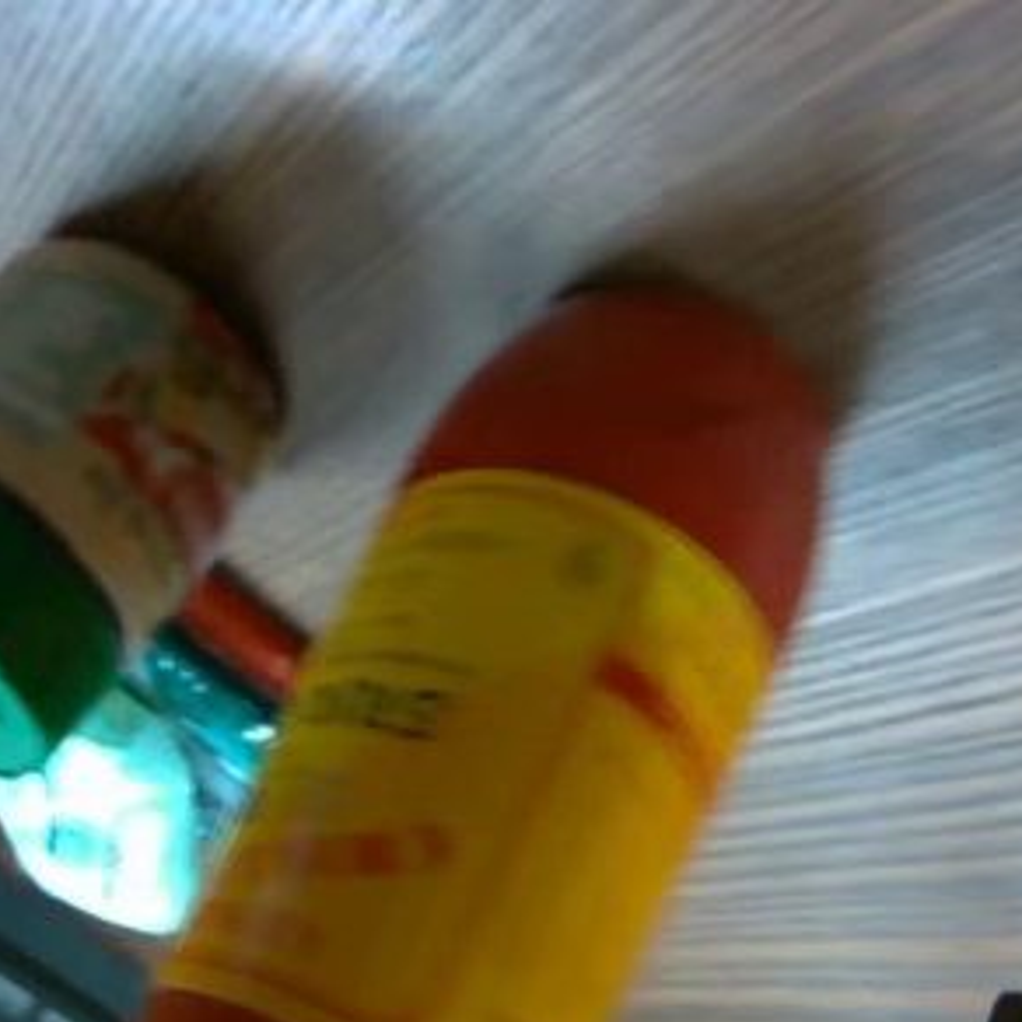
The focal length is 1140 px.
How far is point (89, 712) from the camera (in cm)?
19.6
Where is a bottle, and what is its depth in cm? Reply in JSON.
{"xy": [519, 715], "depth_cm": 12.9}
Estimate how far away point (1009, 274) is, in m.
0.146
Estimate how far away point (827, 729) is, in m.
0.230
